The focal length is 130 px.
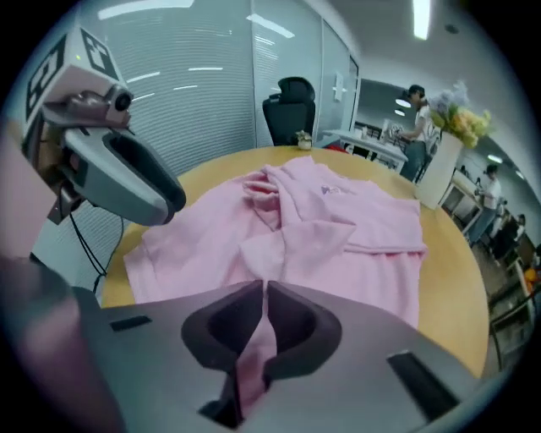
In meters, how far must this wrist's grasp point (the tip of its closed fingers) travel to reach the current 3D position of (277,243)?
0.042

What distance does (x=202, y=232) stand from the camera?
0.538 feet

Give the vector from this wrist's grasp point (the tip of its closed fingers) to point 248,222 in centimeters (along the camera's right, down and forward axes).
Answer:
(-2.0, -4.8, 6.9)

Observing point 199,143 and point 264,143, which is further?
point 264,143

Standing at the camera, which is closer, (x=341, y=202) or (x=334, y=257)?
(x=334, y=257)

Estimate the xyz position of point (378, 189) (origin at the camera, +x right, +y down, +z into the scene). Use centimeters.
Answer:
(28.3, -7.7, 26.2)

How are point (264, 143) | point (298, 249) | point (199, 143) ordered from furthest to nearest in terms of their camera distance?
1. point (264, 143)
2. point (199, 143)
3. point (298, 249)

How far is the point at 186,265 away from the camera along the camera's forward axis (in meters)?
0.131

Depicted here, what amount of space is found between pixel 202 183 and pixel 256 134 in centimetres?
89.9

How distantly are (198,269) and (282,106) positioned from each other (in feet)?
3.155

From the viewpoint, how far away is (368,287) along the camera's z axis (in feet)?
0.356

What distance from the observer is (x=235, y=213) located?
19.2cm

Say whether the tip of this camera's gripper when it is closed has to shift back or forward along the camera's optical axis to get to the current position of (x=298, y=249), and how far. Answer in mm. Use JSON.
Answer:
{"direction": "forward", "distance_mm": 22}

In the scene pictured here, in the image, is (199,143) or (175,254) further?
(199,143)

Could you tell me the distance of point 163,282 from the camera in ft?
0.368

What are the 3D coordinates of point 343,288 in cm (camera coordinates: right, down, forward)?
(8.1, 7.4, 11.4)

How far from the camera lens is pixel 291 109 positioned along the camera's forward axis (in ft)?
2.082

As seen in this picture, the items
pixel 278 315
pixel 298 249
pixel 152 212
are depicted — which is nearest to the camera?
pixel 152 212

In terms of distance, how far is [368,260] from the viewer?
132 millimetres

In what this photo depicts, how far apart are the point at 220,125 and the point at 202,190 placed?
766 mm

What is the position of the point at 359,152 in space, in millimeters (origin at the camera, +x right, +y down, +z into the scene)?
(1541, -1117, 1727)

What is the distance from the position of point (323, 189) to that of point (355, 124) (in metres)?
4.155

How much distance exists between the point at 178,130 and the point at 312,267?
0.948 metres

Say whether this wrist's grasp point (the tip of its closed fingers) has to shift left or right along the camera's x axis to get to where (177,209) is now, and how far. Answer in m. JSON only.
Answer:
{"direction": "left", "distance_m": 0.082}

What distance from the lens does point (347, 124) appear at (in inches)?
88.04

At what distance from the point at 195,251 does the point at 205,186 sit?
210 mm

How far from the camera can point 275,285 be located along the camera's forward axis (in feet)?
0.317
